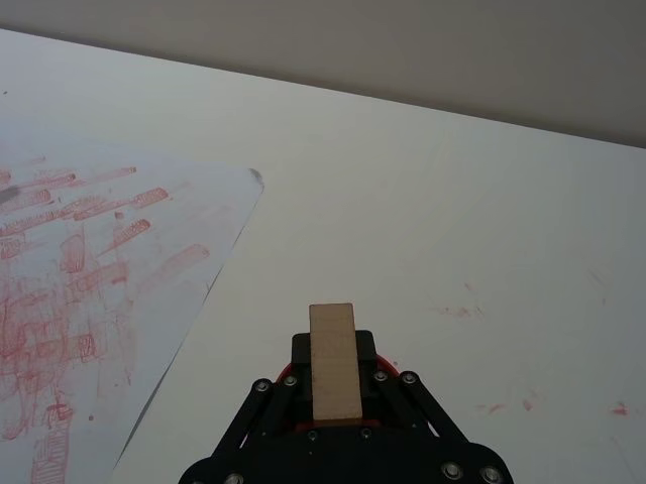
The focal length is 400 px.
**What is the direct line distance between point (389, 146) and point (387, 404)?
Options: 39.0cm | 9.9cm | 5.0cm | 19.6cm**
19.6cm

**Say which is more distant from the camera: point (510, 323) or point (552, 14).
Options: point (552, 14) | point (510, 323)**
point (552, 14)

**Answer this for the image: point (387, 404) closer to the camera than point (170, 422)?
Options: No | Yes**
Yes

